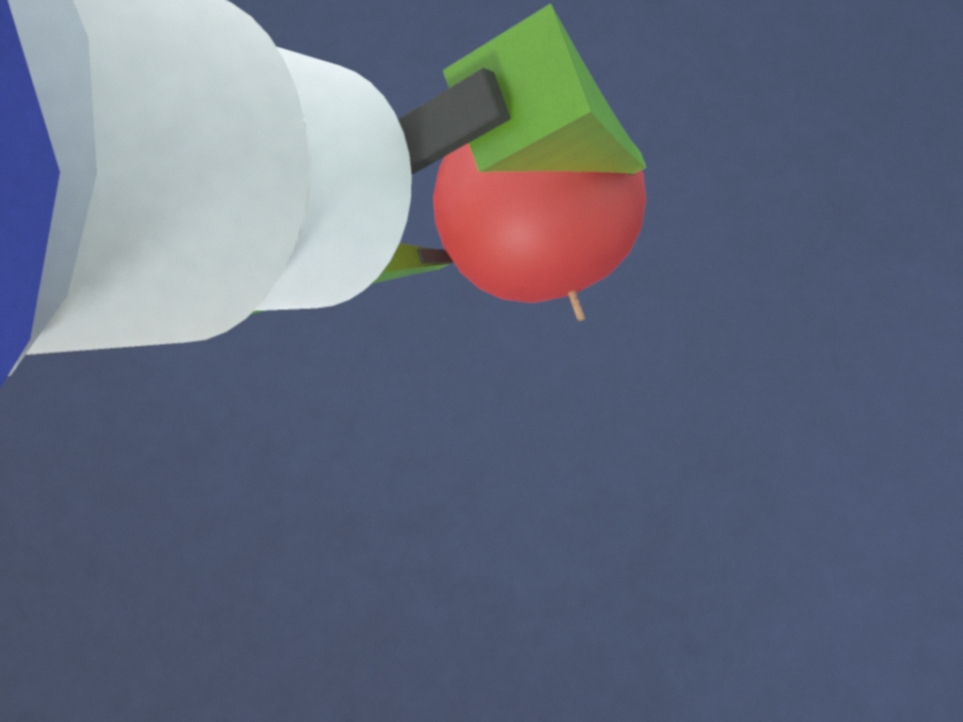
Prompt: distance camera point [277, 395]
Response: about 1.4 m

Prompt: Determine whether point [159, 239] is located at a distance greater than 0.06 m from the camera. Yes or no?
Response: yes

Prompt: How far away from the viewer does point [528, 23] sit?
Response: about 0.2 m

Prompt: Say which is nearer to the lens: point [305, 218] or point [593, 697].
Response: point [305, 218]

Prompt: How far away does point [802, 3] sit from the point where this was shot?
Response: about 1.7 m

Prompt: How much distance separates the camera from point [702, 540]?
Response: about 1.3 m

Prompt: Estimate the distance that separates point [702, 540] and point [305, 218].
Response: about 1.2 m

